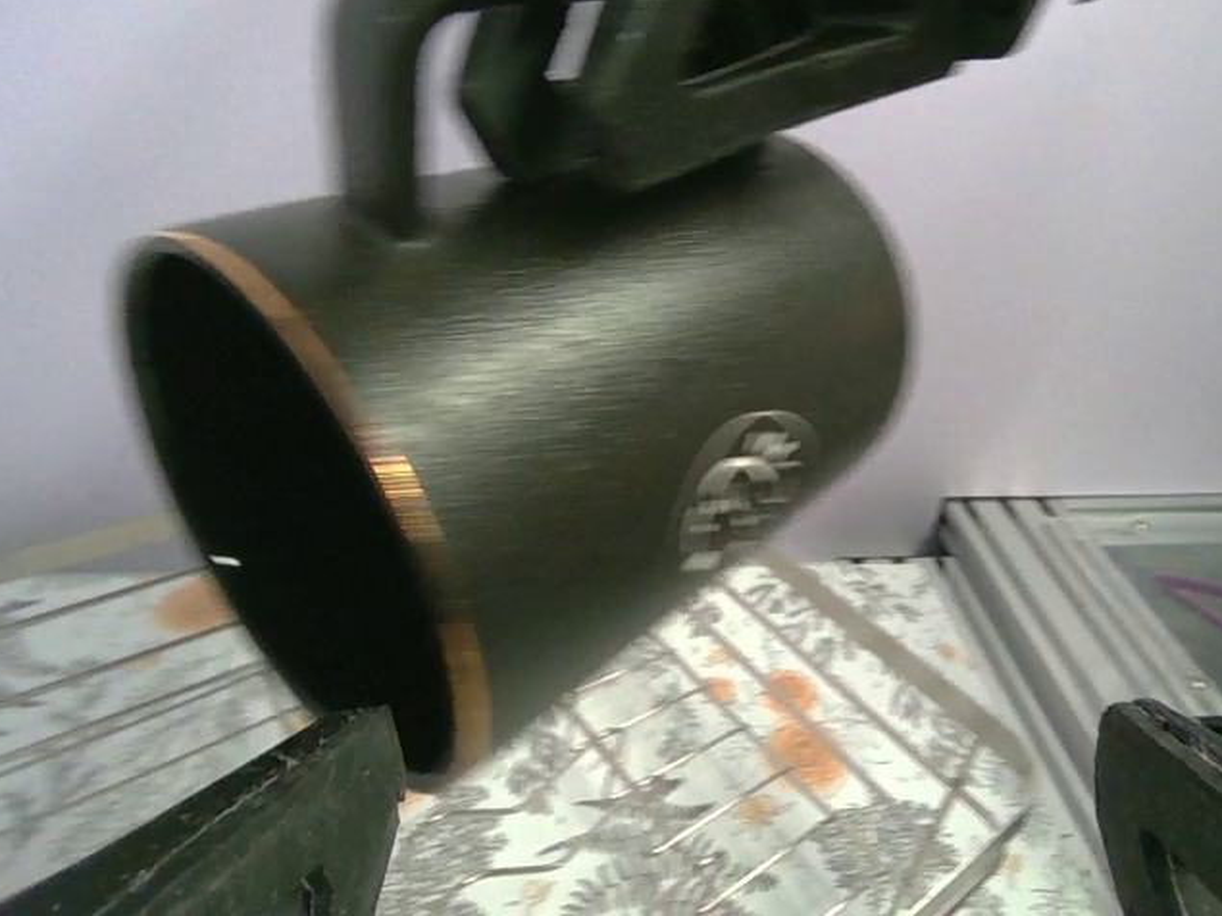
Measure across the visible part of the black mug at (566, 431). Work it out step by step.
Physical size ≈ 6.9 cm
Endpoints: (342, 167), (697, 585)
Size in pixels = √((697 - 342)² + (585 - 167)²) = 548 px
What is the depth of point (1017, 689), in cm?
47.0
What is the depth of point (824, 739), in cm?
41.9
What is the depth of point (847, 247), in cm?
13.8
